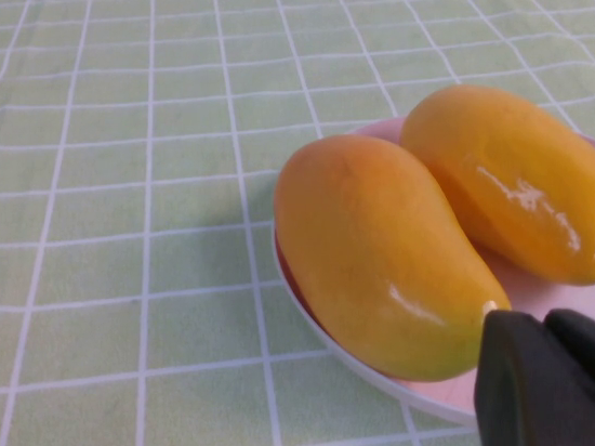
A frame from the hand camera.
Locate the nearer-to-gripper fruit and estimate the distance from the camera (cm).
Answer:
[378, 250], 21 centimetres
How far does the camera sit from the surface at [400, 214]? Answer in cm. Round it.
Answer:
22
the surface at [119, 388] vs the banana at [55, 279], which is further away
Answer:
not in view
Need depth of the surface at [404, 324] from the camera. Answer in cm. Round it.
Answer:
20
